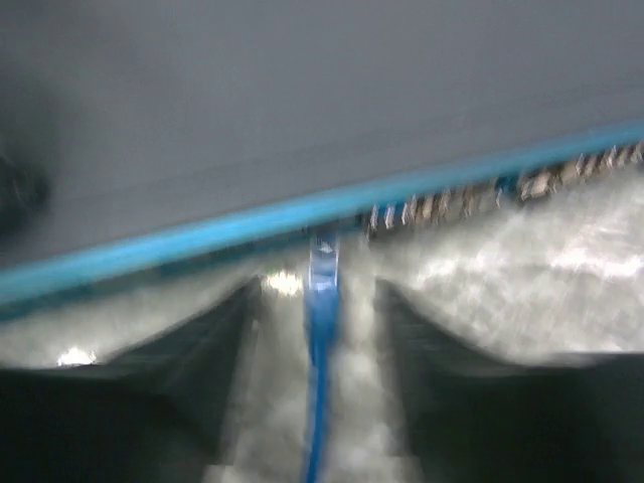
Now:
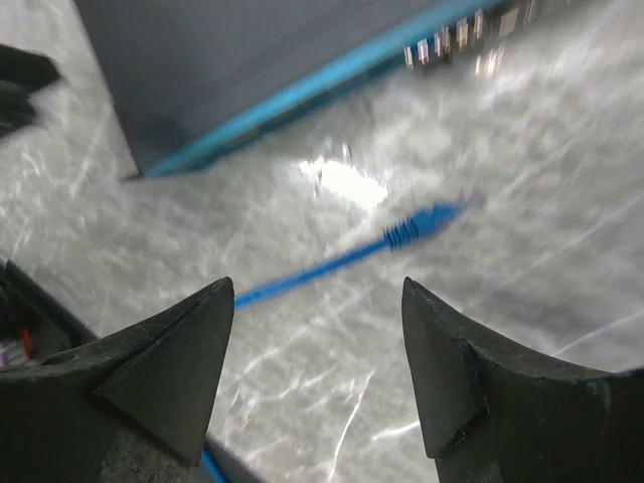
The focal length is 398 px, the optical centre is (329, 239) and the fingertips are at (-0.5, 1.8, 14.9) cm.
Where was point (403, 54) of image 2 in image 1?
[368, 213]
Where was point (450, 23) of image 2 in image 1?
[420, 193]
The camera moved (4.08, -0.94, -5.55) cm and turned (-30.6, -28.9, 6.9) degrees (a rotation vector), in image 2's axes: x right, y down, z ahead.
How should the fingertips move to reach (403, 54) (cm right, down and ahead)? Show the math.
Same point in image 1: (368, 213)
Lens distortion: small
Corrected for the turn = (368, 213) rotated by (30.6, 28.9, -6.9) degrees = (627, -102)
Parallax in x = 627 − 403 = 224 px
Pixels from centre = 627 − 329 = 298 px
Depth = (focal length × move right − pixels from centre × move ahead) ÷ parallax = (398 × 4.08 − 298 × (-5.55)) ÷ 224 = (1623.84 − (-1653.9)) ÷ 224 = 3277.74 ÷ 224 = 14.6 cm
Right of the camera = (x − centre x) × depth ÷ focal length = (403 − 329) × 14.6 ÷ 398 = 2.7 cm
Down from the camera = (y − centre y) × depth ÷ focal length = (54 − 239) × 14.6 ÷ 398 = -6.8 cm
Offset = (right, down, depth) − fingertips = (2.7, -6.8, 14.6) − (-0.5, 1.8, 14.9) = (3.2, -8.6, -0.3) cm
If I closed now, would that point be between the fingertips? no
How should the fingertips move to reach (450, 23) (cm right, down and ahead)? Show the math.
Same point in image 1: (420, 193)
Lens distortion: small
Corrected for the turn = (420, 193) rotated by (30.6, 28.9, -6.9) degrees = (743, -181)
Parallax in x = 743 − 450 = 293 px
Pixels from centre = 743 − 329 = 414 px
Depth = (focal length × move right − pixels from centre × move ahead) ÷ parallax = (398 × 4.08 − 414 × (-5.55)) ÷ 293 = (1623.84 − (-2297.7)) ÷ 293 = 3921.54 ÷ 293 = 13.4 cm
Right of the camera = (x − centre x) × depth ÷ focal length = (450 − 329) × 13.4 ÷ 398 = 4.1 cm
Down from the camera = (y − centre y) × depth ÷ focal length = (23 − 239) × 13.4 ÷ 398 = -7.3 cm
Offset = (right, down, depth) − fingertips = (4.1, -7.3, 13.4) − (-0.5, 1.8, 14.9) = (4.6, -9.1, -1.5) cm
If I closed now, would that point be between the fingertips? no
